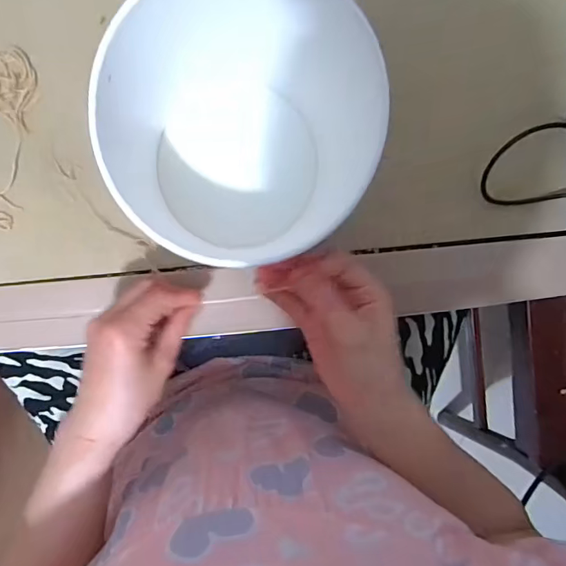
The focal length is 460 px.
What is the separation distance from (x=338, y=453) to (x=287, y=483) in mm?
56

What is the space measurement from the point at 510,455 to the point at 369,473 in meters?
0.718

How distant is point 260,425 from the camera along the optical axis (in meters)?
0.384

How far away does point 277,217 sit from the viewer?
1.322 ft

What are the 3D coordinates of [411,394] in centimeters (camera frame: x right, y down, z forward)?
(9.1, 8.3, 33.8)

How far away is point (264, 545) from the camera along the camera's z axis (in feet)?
0.888

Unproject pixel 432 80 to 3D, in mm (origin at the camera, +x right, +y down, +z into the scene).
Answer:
(152, -205, 533)

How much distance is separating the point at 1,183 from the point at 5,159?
2.0cm

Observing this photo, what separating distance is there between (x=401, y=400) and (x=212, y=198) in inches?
8.73

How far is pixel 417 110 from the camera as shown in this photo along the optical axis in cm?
55.2

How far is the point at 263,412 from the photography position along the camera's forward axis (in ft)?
1.343

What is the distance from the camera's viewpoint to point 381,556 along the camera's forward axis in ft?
0.857

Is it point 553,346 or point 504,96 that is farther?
point 553,346

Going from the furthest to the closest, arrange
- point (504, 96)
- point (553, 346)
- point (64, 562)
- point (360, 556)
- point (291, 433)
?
point (553, 346), point (504, 96), point (291, 433), point (64, 562), point (360, 556)

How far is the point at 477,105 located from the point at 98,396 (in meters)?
0.448

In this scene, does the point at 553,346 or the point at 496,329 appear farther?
the point at 496,329

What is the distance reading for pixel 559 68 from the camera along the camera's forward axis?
1.428 feet

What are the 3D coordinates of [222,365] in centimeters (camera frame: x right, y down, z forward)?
(-7.5, 10.2, 54.3)

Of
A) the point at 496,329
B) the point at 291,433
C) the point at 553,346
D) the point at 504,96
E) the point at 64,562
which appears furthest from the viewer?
the point at 496,329

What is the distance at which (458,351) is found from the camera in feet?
4.081

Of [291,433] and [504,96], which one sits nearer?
[291,433]

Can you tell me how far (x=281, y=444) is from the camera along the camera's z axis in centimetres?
36.0

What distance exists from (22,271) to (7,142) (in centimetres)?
10.5
